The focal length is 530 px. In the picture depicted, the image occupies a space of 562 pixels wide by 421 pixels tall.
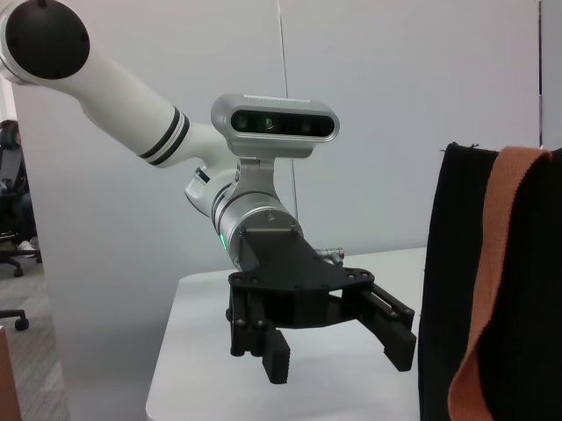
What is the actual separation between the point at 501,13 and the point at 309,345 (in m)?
0.613

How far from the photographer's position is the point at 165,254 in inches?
33.25

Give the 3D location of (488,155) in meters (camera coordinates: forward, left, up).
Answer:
(0.288, -0.109, 0.030)

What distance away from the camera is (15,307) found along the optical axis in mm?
2903

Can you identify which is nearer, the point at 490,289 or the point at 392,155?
the point at 490,289

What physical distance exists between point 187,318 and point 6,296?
9.432ft

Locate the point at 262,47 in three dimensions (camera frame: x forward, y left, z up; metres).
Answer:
(0.805, 0.036, 0.248)

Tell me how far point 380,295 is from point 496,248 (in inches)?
3.85

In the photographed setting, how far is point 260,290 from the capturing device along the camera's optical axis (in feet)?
1.087

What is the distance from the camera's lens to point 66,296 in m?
0.837

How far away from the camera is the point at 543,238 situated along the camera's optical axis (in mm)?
255

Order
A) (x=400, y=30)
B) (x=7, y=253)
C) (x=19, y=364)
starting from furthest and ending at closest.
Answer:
(x=7, y=253) > (x=19, y=364) > (x=400, y=30)

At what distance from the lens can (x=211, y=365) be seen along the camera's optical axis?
527mm

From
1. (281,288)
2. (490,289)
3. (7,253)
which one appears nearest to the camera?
(490,289)

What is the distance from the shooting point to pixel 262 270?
1.165 ft

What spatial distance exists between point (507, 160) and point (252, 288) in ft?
0.538

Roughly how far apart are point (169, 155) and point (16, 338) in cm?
235.0

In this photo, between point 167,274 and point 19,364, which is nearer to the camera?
point 167,274

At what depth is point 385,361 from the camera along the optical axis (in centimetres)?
50.8

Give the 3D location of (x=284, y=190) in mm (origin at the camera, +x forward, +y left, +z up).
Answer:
(852, 3, 34)

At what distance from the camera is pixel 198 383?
0.495 meters

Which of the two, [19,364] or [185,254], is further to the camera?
[19,364]

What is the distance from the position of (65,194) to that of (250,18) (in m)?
0.383
